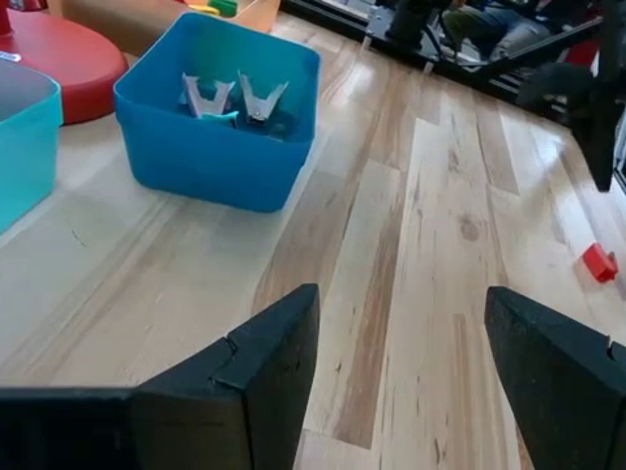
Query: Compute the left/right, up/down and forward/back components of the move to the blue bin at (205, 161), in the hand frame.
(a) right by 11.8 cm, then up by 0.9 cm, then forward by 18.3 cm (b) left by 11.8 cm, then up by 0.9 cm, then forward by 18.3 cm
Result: b
